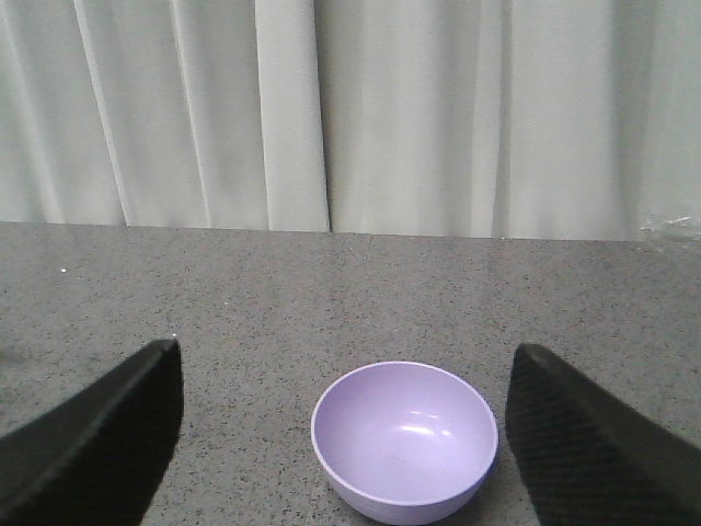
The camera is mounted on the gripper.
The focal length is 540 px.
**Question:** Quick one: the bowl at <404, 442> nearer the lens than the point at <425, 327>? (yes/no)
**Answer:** yes

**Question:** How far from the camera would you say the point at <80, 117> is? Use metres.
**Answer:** 0.798 m

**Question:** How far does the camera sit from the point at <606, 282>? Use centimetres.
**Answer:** 66.9 cm

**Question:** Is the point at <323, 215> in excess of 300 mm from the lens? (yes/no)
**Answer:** yes

